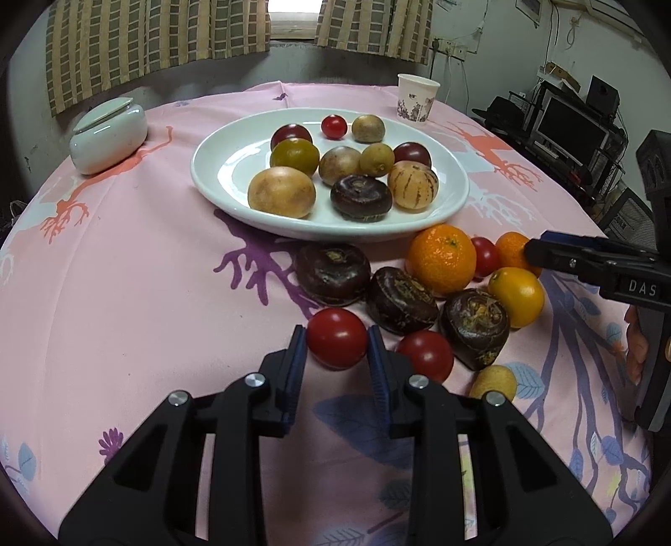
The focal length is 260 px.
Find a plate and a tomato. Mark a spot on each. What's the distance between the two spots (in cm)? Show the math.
Plate: pixel (218, 168), depth ~ 20.7 cm
Tomato: pixel (336, 343), depth ~ 11.0 cm
Difference in the image plane ~ 16.4 cm
Depth difference = 20.7 - 11.0 = 9.7 cm
Straight-line distance = sqrt(difference in the image plane**2 + depth difference**2) = sqrt(16.4**2 + 9.7**2) = 19.1 cm
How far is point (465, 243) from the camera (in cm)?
14.3
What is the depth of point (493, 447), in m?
0.046
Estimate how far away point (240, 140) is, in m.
0.243
